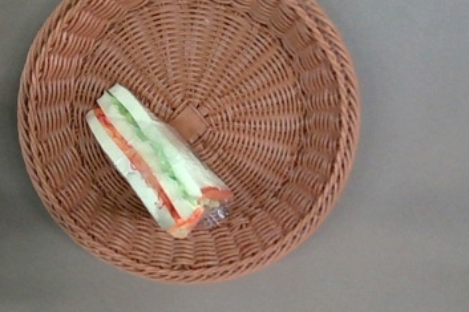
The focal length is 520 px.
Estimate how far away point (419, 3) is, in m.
0.455
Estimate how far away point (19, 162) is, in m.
0.516
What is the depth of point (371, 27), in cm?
46.3
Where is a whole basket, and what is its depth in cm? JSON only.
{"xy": [207, 32], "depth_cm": 45.4}
